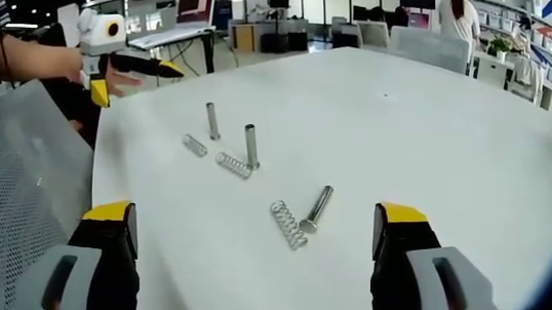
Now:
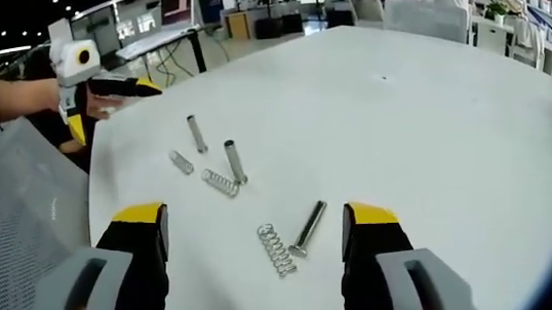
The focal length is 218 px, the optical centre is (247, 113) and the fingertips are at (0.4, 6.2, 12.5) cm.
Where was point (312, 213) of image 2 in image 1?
[321, 195]
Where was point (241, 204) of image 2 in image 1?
[254, 186]
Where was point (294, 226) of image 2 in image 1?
[305, 205]
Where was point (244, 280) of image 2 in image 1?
[257, 251]
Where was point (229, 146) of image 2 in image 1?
[249, 129]
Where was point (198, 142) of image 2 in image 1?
[213, 129]
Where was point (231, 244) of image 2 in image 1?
[244, 219]
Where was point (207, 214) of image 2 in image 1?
[221, 191]
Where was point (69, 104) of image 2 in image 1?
[93, 70]
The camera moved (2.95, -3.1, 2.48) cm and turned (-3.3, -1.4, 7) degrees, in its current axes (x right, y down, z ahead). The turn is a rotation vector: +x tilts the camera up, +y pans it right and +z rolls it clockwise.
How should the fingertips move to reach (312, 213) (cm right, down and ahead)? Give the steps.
Match in image 1: (321, 195)
Lens distortion: too large to triangulate
Depth by eye: about 18.4 cm
Right of the camera: about 6.1 cm
Down from the camera: about 9.4 cm
From the fingertips = (right, down, depth) - fingertips = (6.1, 9.4, 18.4) - (0.4, 6.2, 12.5) = (5.7, 3.2, 5.9) cm
Would closing now pinch that exact spot? no
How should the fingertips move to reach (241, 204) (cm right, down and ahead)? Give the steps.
Match in image 1: (254, 186)
Lens distortion: too large to triangulate
Depth by eye: about 21.8 cm
Right of the camera: about -0.7 cm
Down from the camera: about 9.8 cm
From the fingertips = (right, down, depth) - fingertips = (-0.7, 9.8, 21.8) - (0.4, 6.2, 12.5) = (-1.1, 3.6, 9.3) cm
Would closing now pinch that exact spot? no
